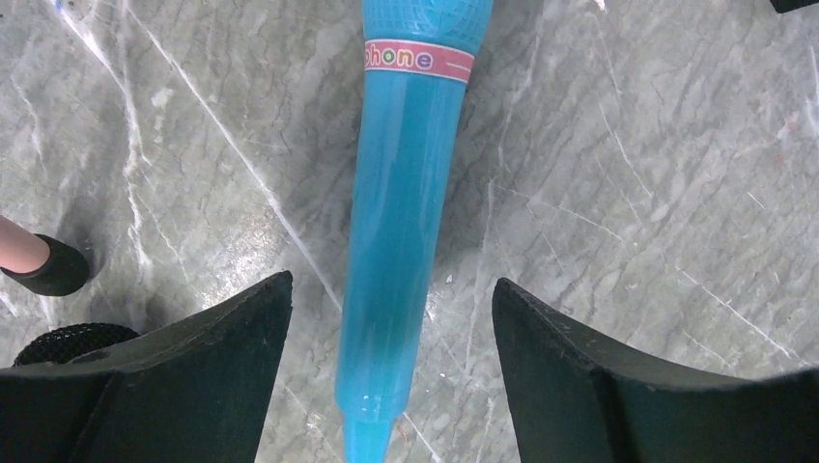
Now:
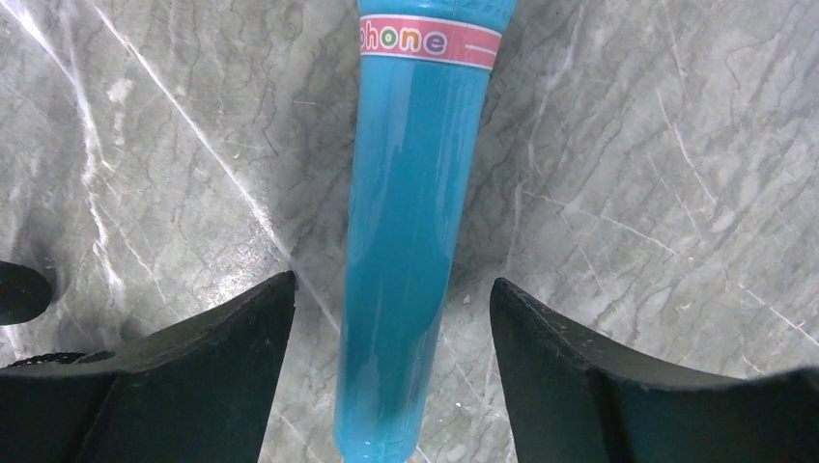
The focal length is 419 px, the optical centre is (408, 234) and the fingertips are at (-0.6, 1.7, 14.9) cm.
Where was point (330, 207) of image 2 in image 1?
[334, 198]
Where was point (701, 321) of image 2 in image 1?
[647, 299]
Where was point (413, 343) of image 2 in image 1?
[404, 324]
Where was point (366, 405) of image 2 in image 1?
[362, 377]
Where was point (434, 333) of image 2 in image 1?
[421, 311]
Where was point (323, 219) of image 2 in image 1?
[327, 207]
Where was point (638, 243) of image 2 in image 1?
[591, 231]
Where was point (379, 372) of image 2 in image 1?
[373, 348]
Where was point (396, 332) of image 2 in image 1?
[390, 314]
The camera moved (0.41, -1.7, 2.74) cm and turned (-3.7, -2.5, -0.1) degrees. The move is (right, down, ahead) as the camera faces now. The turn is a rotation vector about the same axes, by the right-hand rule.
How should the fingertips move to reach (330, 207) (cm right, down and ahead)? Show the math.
Match in image 1: (334, 198)
Lens distortion: small
With the camera's turn undone = (334, 198) rotated by (3.7, 2.5, 0.1) degrees = (352, 171)
Disparity in y = 171 − 207 = -36 px
Pixels from centre = 171 − 234 = -63 px
Depth = (focal length × move down − pixels from centre × move ahead) ÷ disparity = (419 × (-1.7) − (-63) × 2.74) ÷ (-36) = (-712.3 − (-172.62)) ÷ (-36) = -539.68 ÷ (-36) = 15.0 cm
Right of the camera = (x − centre x) × depth ÷ focal length = (330 − 408) × 15.0 ÷ 419 = -2.8 cm
Down from the camera = (y − centre y) × depth ÷ focal length = (207 − 234) × 15.0 ÷ 419 = -1.0 cm
Offset = (right, down, depth) − fingertips = (-2.8, -1.0, 15.0) − (-0.6, 1.7, 14.9) = (-2.2, -2.7, 0.1) cm
Would closing now pinch that exact spot? no
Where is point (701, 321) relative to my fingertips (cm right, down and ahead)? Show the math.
Match in image 1: (647, 299)
Lens distortion: small
With the camera's turn undone = (647, 299) rotated by (3.7, 2.5, 0.1) degrees = (670, 273)
Disparity in y = 273 − 321 = -48 px
Pixels from centre = 273 − 234 = 39 px
Depth = (focal length × move down − pixels from centre × move ahead) ÷ disparity = (419 × (-1.7) − 39 × 2.74) ÷ (-48) = (-712.3 − 106.86) ÷ (-48) = -819.16 ÷ (-48) = 17.1 cm
Right of the camera ≈ 12.1 cm
Down from the camera ≈ 3.6 cm
Offset = (right, down, depth) − fingertips = (12.1, 3.6, 17.1) − (-0.6, 1.7, 14.9) = (12.7, 1.9, 2.2) cm
Would closing now pinch that exact spot? no
